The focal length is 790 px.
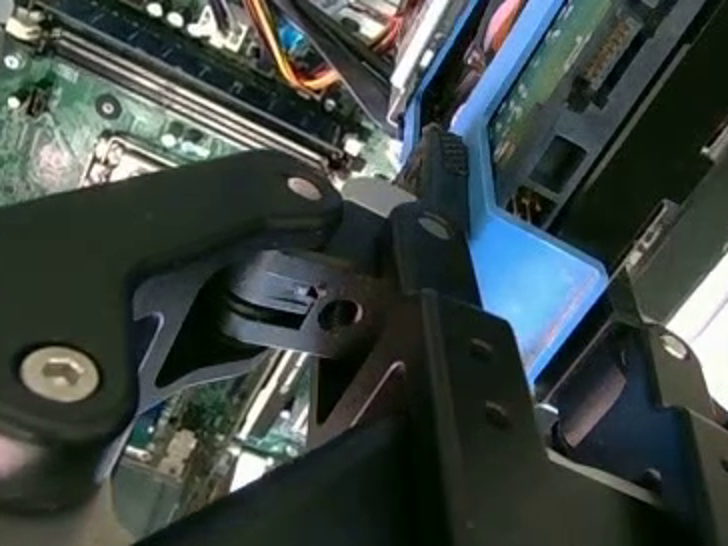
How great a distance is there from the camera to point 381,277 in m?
0.108

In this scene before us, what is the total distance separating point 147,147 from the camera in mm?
383

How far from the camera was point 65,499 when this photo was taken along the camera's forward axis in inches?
2.71

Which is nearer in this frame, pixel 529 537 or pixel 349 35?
pixel 529 537

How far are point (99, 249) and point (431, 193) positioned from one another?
0.063m

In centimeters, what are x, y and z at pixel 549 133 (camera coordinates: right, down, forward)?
(3.3, -2.5, 13.8)

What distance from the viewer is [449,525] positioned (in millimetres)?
66

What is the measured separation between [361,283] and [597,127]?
57mm

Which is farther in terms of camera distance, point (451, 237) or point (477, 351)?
point (451, 237)

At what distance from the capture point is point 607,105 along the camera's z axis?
0.135 meters

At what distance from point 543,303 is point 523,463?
58mm

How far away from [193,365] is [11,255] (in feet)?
0.099

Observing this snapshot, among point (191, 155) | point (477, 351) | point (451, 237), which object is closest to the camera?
point (477, 351)

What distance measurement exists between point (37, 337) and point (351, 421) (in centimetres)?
4.1

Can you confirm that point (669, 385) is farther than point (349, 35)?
No

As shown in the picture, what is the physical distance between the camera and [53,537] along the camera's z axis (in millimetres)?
68

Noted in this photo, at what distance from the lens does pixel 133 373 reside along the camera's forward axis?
0.073 metres

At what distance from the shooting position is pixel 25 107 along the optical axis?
38.0cm

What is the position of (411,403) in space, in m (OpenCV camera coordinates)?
(0.005, 0.014, 0.084)

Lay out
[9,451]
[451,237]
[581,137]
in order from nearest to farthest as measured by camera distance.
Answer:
[9,451] < [451,237] < [581,137]

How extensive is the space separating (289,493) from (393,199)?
63 millimetres

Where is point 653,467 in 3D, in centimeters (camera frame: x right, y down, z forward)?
(3.7, 2.5, 9.7)

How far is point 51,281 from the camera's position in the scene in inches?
3.06
